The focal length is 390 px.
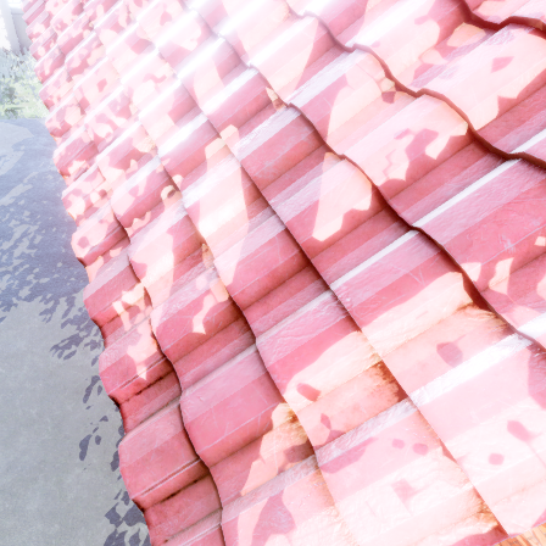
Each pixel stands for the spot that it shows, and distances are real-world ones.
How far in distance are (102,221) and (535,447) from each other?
2.59 metres

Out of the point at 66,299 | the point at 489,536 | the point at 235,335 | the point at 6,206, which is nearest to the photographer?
the point at 489,536

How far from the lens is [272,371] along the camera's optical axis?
158cm

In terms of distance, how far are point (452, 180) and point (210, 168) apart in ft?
4.54

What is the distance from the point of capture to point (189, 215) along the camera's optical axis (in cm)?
222

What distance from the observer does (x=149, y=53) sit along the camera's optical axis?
3.51 meters

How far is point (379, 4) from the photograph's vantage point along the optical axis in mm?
2340

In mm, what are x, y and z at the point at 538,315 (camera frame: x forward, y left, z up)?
(1345, -854, -145)

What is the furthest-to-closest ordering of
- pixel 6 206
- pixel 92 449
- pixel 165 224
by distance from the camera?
pixel 6 206
pixel 92 449
pixel 165 224

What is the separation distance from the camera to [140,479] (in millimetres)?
1660

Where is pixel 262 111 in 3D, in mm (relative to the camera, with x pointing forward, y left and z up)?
(2446, 77, 958)

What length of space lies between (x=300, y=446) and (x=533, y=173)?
131 cm

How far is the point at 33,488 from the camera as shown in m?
4.28

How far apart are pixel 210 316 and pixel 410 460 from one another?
1066 mm

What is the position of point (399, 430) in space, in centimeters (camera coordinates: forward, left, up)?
(132, -42, -54)

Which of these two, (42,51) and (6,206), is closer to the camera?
(42,51)

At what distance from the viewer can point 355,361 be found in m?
1.52

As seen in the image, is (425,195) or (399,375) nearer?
(399,375)

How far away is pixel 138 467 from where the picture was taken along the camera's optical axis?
1.68m

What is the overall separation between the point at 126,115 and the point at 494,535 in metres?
3.45

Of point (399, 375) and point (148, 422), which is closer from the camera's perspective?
point (399, 375)

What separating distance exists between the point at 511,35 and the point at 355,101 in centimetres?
64

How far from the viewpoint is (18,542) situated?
12.7ft
